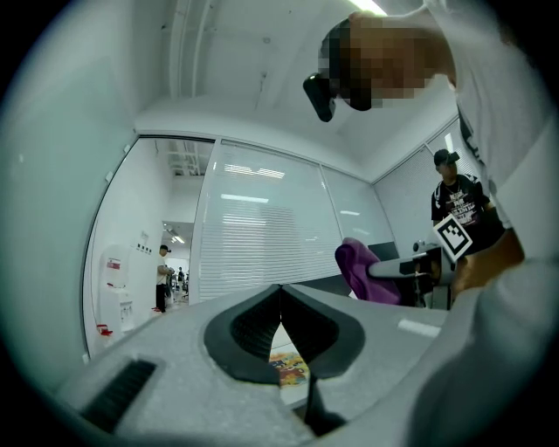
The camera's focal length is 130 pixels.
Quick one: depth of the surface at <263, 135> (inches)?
The surface at <263, 135> is at a depth of 54 in.
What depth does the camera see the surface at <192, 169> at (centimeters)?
The z-distance from the camera to the surface at <192, 169> is 243 cm.
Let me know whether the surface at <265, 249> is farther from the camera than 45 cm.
yes
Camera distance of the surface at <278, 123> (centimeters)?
From the lens, the surface at <278, 123> is about 163 cm away.
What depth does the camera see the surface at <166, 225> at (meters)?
In camera coordinates, the surface at <166, 225> has a depth of 2.26 m.
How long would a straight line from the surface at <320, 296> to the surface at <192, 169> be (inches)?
The 3D distance between the surface at <320, 296> and the surface at <192, 169> comes to 128 in.
